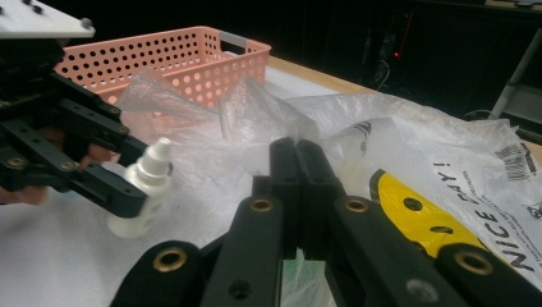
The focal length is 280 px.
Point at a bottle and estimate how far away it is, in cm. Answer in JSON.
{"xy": [147, 173], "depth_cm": 17.4}
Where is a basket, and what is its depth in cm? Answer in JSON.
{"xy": [202, 56], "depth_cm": 56.1}
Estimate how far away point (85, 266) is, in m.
0.217
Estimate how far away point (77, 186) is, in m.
0.162
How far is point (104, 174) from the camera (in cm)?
16.5
